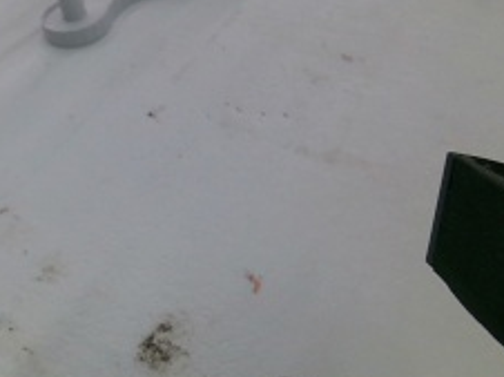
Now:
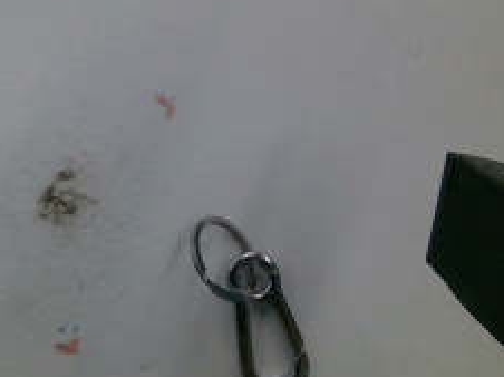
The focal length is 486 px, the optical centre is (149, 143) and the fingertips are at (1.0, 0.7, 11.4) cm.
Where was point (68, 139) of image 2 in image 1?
[170, 298]
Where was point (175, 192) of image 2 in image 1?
[256, 356]
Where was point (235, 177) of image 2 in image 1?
[309, 348]
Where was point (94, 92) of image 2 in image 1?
[196, 264]
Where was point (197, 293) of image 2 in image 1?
out of view
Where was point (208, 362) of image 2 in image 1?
out of view
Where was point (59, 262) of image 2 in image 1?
out of view
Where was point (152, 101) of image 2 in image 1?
[242, 277]
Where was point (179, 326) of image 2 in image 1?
out of view
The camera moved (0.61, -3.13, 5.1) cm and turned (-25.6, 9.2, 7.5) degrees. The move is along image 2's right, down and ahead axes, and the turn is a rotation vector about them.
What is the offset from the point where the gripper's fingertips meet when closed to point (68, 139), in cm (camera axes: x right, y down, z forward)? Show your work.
Same point in image 1: (170, 298)
Lens distortion: small
With the camera's turn undone = (170, 298) rotated by (25.6, -9.2, -7.5) degrees = (97, 77)
Parallax in y = 77 - 139 = -62 px
Pixels from centre = 77 - 143 = -66 px
Depth = (focal length · move down - pixels from centre · move ahead) / parallax = (486 · (-3.13) - (-66) · 5.1) / (-62) = (-1521.18 - (-336.6)) / (-62) = -1184.58 / (-62) = 19.1 cm
Right of the camera = (x - centre x) · depth / focal length = (68 - 149) · 19.1 / 486 = -3.2 cm
Down from the camera = (y - centre y) · depth / focal length = (139 - 143) · 19.1 / 486 = -0.2 cm
Offset = (right, down, depth) - fingertips = (-3.2, -0.2, 19.1) - (1.0, 0.7, 11.4) = (-4.2, -0.9, 7.7) cm
If I closed now, would that point be between the fingertips? no
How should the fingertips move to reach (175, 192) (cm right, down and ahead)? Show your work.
Same point in image 1: (256, 356)
Lens distortion: small
With the camera's turn undone = (256, 356) rotated by (25.6, -9.2, -7.5) degrees = (181, 116)
Parallax in y = 116 - 192 = -76 px
Pixels from centre = 116 - 143 = -27 px
Depth = (focal length · move down - pixels from centre · move ahead) / parallax = (486 · (-3.13) - (-27) · 5.1) / (-76) = (-1521.18 - (-137.7)) / (-76) = -1383.48 / (-76) = 18.2 cm
Right of the camera = (x - centre x) · depth / focal length = (175 - 149) · 18.2 / 486 = 1.0 cm
Down from the camera = (y - centre y) · depth / focal length = (192 - 143) · 18.2 / 486 = 1.8 cm
Offset = (right, down, depth) - fingertips = (1.0, 1.8, 18.2) - (1.0, 0.7, 11.4) = (0.0, 1.1, 6.8) cm
If I closed now, would that point be between the fingertips? no
